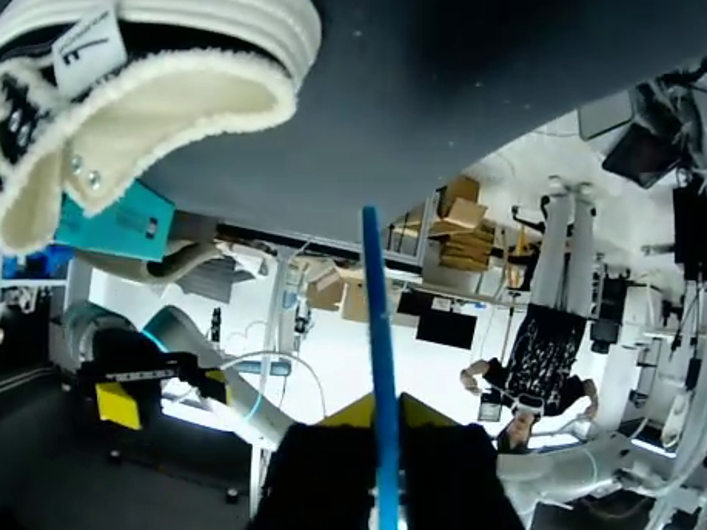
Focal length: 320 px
1. Estimate depth: point (496, 71).
Around 0.4 feet
2. Distance, point (358, 270) to point (154, 475)?
Around 11.2 feet
3. Estimate the camera's range to point (573, 65).
Around 0.3 feet
4. point (358, 270) further than 10 feet from cam
Yes or no?
No
5. Which one is more distant from the lens: point (422, 2) or point (154, 475)?
Point (154, 475)
6. Could you check if point (626, 221) is closer to the camera than 3.4 feet? Yes or no?
No
7. What's the depth of point (462, 399) in this frame?
Around 10.9 feet
